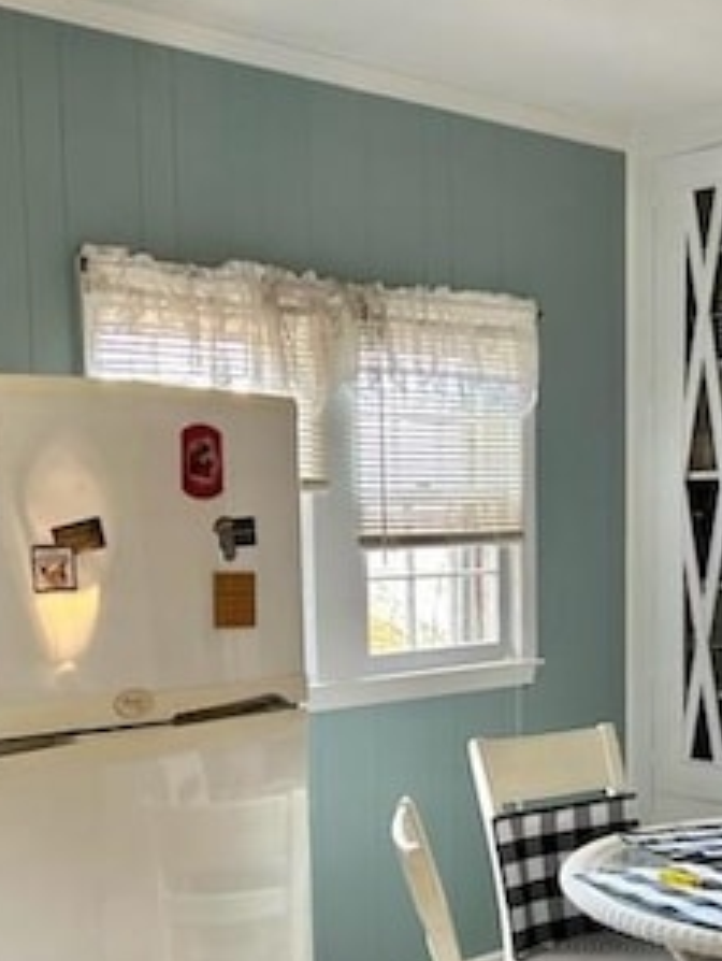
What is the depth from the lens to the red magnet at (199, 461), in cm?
259.6
